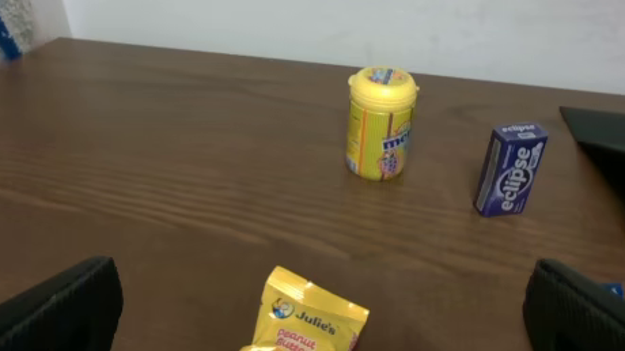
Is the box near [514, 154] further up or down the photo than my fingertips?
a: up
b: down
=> a
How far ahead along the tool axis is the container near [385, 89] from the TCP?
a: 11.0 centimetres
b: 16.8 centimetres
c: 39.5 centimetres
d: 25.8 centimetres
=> d
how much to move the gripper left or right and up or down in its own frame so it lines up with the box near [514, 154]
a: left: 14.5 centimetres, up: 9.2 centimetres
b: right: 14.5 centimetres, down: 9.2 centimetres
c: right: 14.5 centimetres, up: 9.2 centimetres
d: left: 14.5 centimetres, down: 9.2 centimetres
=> b
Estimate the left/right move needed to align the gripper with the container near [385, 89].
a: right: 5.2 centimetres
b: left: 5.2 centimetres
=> a
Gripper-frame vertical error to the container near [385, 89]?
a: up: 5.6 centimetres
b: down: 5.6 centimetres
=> b
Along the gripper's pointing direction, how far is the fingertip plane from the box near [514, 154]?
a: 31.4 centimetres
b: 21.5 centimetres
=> b
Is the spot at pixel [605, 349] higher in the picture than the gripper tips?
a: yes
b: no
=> b
